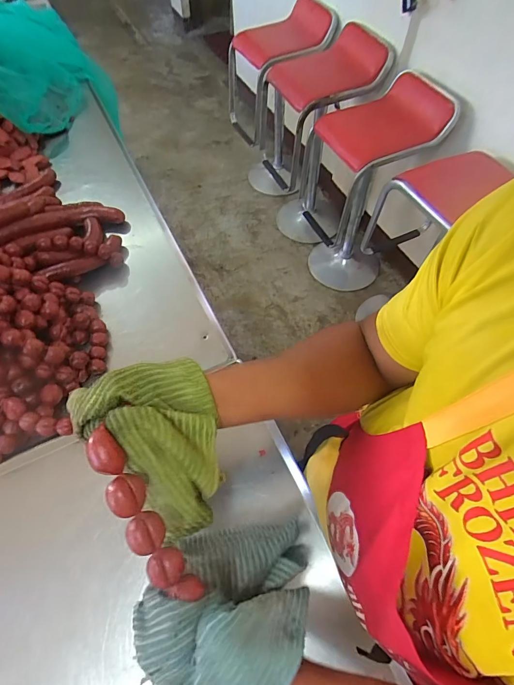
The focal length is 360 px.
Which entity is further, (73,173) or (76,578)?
(73,173)

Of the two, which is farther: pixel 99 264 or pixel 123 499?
pixel 99 264

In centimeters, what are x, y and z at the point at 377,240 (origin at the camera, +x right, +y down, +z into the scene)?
(51.9, -44.0, 155.9)

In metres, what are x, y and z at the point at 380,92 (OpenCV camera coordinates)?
(0.516, -1.050, 1.520)

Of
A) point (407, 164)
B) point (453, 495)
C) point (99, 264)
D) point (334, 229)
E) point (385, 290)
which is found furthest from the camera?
point (334, 229)

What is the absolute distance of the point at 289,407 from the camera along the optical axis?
0.447m

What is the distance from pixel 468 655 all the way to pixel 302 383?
0.277 meters

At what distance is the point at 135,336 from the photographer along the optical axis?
32.78 inches

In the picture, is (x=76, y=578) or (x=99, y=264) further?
(x=99, y=264)

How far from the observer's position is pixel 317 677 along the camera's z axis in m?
0.350

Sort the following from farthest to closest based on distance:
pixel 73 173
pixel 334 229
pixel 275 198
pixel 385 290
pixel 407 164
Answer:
pixel 275 198, pixel 334 229, pixel 385 290, pixel 407 164, pixel 73 173

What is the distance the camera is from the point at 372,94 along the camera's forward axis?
1.535 meters

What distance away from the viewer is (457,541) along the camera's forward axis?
284 millimetres

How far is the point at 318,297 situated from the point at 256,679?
1.670 metres

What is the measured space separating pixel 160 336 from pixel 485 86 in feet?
4.561

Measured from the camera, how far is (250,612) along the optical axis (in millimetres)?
343

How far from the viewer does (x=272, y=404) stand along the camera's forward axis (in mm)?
439

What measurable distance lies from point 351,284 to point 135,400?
1.716 m

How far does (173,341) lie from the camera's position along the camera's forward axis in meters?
0.836

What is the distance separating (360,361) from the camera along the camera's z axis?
1.558ft

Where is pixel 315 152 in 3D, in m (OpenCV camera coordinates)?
(0.295, -0.960, 1.832)

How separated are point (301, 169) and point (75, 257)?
137.3 cm

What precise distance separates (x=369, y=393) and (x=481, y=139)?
1270mm
